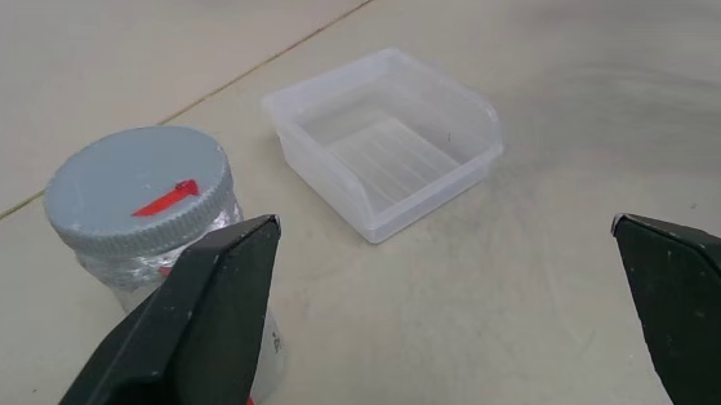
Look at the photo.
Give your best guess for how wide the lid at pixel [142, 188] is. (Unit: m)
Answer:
0.047m.
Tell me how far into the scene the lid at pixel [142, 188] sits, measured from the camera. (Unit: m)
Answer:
0.138m.
